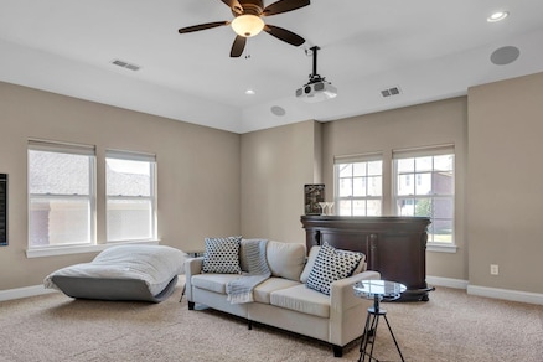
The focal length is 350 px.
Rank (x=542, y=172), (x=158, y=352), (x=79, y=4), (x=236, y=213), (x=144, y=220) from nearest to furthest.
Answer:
(x=158, y=352) → (x=79, y=4) → (x=542, y=172) → (x=144, y=220) → (x=236, y=213)

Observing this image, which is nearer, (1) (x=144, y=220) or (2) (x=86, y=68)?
(2) (x=86, y=68)

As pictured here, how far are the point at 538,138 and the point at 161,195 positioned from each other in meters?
5.60

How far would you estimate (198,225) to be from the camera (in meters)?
6.80

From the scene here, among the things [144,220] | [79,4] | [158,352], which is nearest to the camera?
[158,352]

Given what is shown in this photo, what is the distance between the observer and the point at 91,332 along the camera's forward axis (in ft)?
10.8

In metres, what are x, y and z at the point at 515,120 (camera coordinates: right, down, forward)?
(3.12, -0.76, 4.79)

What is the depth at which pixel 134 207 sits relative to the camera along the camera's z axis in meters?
5.88

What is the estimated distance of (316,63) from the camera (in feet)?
16.3

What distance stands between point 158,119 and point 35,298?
343 cm

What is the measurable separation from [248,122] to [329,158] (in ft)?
6.11

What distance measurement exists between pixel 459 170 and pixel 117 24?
199 inches

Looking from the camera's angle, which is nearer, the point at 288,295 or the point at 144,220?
the point at 288,295

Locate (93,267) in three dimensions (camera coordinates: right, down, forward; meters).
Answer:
(-2.23, 1.08, 4.17)

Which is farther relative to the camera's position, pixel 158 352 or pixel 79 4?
pixel 79 4

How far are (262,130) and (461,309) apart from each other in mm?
4748

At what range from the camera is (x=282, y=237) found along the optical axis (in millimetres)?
6950

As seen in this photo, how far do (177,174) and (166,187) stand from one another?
1.19 feet

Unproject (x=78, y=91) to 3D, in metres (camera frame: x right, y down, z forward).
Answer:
(-2.85, -1.32, 5.04)

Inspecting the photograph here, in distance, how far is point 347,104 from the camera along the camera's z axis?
610 cm

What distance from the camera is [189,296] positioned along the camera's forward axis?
162 inches

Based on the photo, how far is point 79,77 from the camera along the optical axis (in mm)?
4910

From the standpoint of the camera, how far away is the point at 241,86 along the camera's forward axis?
592cm
